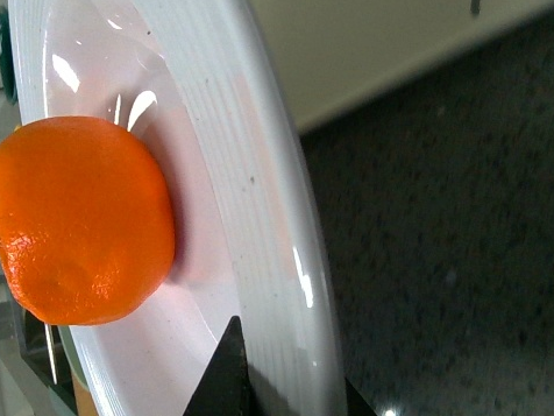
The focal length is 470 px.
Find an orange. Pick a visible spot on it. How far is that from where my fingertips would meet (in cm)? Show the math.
Where the fingertips would meet: pixel (249, 329), depth ≈ 10.0 cm
Orange: pixel (77, 195), depth ≈ 13.5 cm
Forward = object depth - fingertip depth = 13.5 - 10.0 = 3.5 cm
Right of the fingertips ≈ -4.7 cm
Down from the fingertips ≈ -3.1 cm
Total distance = √(forward² + right² + down²) = √(3.5² + (-4.7)² + (-3.1)²) = 6.6 cm
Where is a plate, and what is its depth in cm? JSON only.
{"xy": [162, 20], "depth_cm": 7.4}
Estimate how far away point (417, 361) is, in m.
0.153
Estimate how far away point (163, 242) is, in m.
0.150
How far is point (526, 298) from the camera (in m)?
0.121
